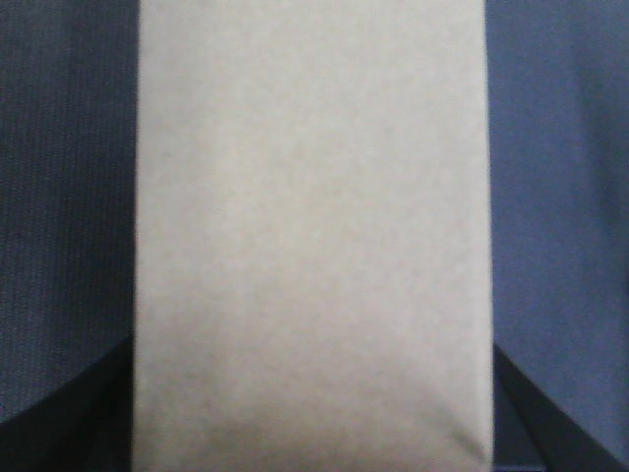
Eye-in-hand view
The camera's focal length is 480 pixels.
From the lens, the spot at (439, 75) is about 7.8 centimeters away.
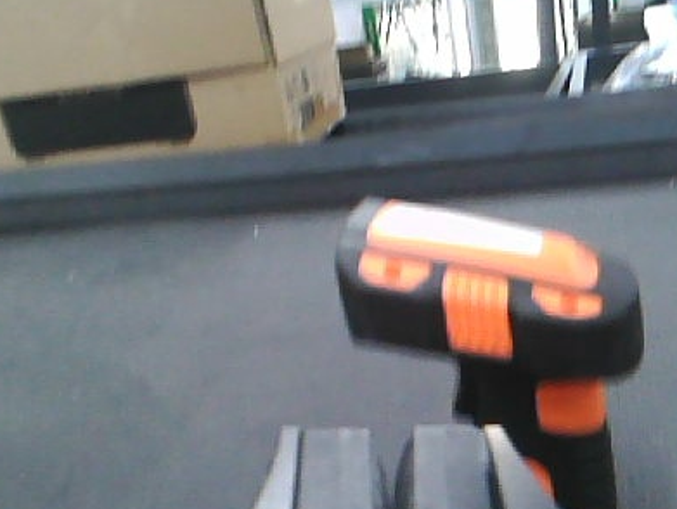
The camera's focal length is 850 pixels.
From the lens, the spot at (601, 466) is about 31.2 centimeters away.
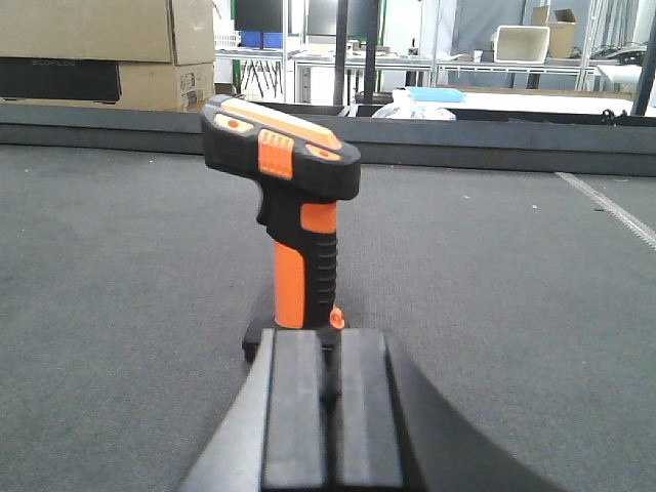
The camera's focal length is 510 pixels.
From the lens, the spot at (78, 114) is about 97.0 centimeters away.
